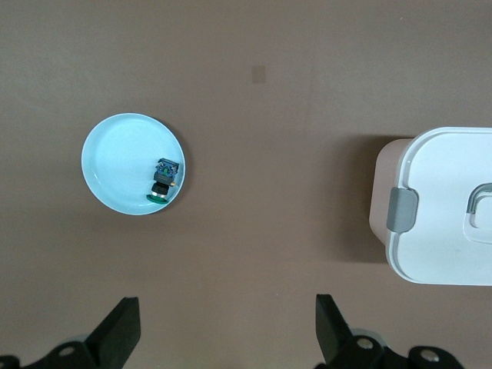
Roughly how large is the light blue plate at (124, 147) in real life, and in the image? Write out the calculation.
Physical span ≈ 18.5 cm
Edge pixels: (81, 164), (184, 164)
Span in pixels = 184 − 81 = 103 px
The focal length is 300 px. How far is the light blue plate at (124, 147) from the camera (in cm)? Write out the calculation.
Depth = focal length × physical span / span in pixels = 300 × 18.5 / 103 = 53.9 cm
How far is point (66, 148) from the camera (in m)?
0.543
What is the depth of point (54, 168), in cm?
55.1
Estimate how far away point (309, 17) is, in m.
0.508
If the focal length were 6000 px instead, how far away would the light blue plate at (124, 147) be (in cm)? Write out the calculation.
Depth = focal length × physical span / span in pixels = 6000 × 18.5 / 103 = 1077.7 cm
